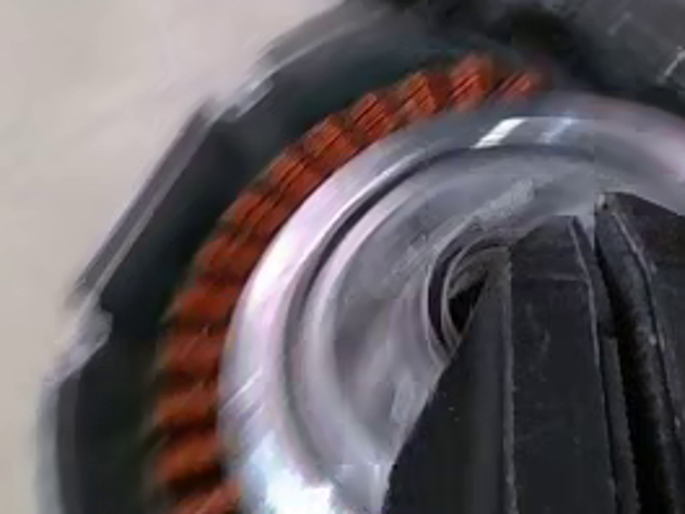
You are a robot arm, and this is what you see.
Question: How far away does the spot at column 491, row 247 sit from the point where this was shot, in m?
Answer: 0.103 m, roughly.

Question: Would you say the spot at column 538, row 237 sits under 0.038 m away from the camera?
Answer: Nope

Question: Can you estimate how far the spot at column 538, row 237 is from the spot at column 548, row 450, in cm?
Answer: They're about 2.6 cm apart.

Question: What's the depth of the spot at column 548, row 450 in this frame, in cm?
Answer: 6.1 cm or so.

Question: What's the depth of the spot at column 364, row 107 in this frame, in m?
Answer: It's roughly 0.117 m from the lens.

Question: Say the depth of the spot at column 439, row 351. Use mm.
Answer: I'd estimate 98 mm.

